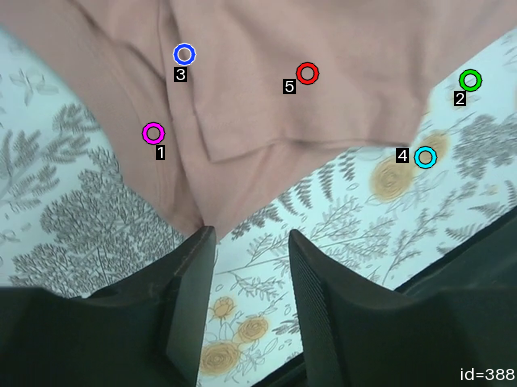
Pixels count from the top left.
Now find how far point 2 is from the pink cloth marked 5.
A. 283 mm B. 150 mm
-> B
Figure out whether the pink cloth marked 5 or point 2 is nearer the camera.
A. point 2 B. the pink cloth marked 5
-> B
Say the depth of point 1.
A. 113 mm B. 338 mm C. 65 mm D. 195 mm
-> D
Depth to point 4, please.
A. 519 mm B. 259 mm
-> B
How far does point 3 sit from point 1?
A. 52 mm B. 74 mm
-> A
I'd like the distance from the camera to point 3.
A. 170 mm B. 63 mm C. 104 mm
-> A
